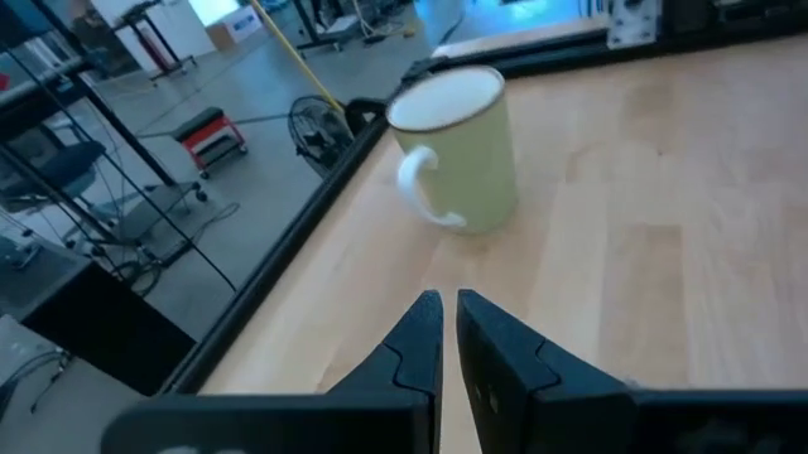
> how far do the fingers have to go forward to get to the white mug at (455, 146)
20.7 cm along the approach axis.
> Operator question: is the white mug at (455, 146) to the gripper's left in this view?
No.
